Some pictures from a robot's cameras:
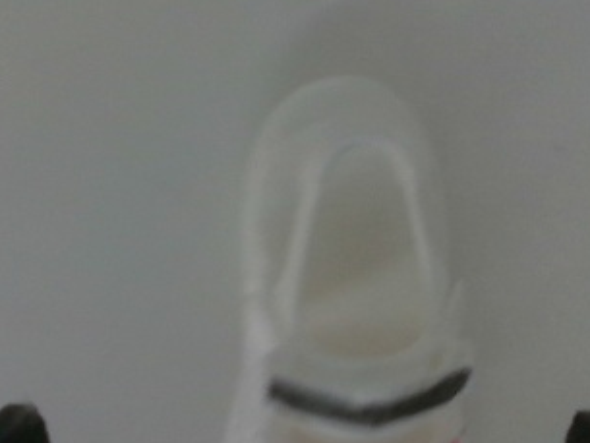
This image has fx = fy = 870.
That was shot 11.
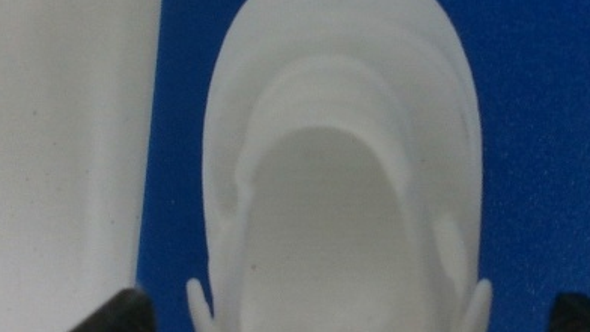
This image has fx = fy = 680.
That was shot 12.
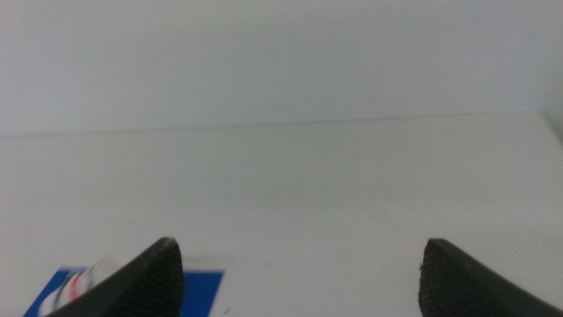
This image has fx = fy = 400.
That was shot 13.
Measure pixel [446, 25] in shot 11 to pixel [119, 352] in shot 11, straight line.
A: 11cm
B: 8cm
A
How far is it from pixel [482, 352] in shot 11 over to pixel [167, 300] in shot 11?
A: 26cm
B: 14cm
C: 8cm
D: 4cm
C
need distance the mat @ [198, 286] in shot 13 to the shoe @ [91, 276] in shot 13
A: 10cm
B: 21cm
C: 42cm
A
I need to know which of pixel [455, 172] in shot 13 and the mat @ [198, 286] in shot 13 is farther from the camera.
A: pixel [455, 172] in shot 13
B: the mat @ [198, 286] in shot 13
A
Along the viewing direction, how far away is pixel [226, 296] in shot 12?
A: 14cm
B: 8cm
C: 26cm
A
